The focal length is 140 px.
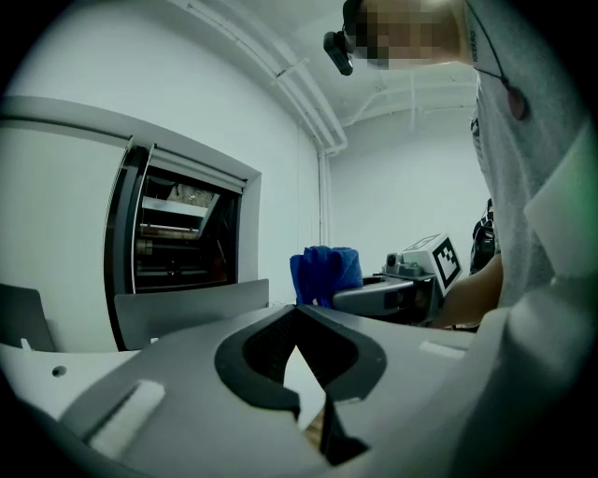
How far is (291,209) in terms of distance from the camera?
1340 millimetres

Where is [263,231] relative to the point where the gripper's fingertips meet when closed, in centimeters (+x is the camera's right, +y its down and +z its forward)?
(-25.1, -10.2, 89.4)

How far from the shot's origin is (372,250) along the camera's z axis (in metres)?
1.703

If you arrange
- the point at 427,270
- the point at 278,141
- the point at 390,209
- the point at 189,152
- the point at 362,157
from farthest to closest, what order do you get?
the point at 362,157, the point at 390,209, the point at 278,141, the point at 189,152, the point at 427,270

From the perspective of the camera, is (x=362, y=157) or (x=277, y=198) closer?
(x=277, y=198)

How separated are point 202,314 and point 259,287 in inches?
14.33

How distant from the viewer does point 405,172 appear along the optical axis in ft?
4.960

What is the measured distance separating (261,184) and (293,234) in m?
0.552

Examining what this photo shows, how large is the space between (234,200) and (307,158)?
1.175m

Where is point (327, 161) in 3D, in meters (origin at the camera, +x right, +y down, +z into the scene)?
(0.496, -1.237, 2.083)

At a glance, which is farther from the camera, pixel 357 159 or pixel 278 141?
pixel 357 159

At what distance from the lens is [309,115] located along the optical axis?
1.398 meters

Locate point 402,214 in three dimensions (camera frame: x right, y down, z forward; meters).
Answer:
(1.326, -0.296, 1.525)

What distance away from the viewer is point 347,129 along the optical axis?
2.015 meters

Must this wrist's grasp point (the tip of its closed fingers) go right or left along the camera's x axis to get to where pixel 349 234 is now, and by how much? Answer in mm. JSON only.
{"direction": "right", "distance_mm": 733}

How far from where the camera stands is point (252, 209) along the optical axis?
40.28 inches

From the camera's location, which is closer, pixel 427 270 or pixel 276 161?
pixel 427 270

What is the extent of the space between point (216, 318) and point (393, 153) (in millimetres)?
2595

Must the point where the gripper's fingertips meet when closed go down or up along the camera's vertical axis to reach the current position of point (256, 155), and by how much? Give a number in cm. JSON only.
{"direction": "up", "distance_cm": 69.1}

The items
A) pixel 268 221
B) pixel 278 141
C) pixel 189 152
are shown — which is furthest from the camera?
pixel 278 141

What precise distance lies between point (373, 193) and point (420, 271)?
6.399 ft

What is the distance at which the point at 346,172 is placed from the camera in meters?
1.990

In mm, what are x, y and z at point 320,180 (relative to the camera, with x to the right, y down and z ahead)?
(357, -842, 1978)

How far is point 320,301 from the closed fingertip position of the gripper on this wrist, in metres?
0.033

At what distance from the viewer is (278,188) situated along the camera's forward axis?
1.189 metres

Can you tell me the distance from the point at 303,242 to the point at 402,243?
123.1 cm

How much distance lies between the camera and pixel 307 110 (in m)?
1.320
